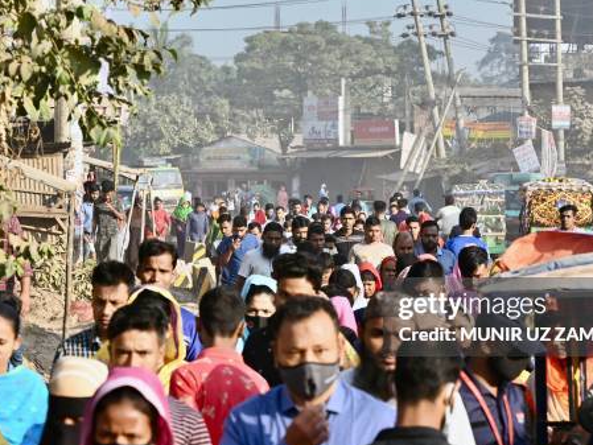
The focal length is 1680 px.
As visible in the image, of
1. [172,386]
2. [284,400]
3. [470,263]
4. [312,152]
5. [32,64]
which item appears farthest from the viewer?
[312,152]

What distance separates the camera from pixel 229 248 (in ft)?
63.0

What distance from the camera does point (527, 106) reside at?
5935 centimetres

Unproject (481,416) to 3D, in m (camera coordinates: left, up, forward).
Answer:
(-0.71, -0.75, 6.45)

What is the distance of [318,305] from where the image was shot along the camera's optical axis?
17.3ft

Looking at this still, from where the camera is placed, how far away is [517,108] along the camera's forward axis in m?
73.5

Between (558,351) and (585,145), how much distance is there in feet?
198

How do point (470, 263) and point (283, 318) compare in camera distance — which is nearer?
point (283, 318)

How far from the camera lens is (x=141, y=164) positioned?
6371 cm

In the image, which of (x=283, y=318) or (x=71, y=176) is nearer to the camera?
(x=283, y=318)

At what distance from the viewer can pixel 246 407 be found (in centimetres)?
512

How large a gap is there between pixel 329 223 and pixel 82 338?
18742 millimetres

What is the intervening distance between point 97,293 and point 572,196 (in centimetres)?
1833

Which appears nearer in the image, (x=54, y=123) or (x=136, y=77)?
(x=136, y=77)

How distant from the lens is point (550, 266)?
8.17 meters

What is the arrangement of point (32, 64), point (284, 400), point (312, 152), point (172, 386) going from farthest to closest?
point (312, 152), point (32, 64), point (172, 386), point (284, 400)

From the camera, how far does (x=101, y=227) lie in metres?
23.5

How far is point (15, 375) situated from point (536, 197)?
64.3 ft

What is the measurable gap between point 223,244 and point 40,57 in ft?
36.1

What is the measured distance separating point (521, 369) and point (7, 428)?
2.11 meters

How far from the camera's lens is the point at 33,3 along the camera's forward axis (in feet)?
29.2

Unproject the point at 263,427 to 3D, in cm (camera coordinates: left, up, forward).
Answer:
(10, -61, 502)

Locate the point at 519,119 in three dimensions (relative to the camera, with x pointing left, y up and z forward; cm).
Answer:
(-781, 361, 5876)
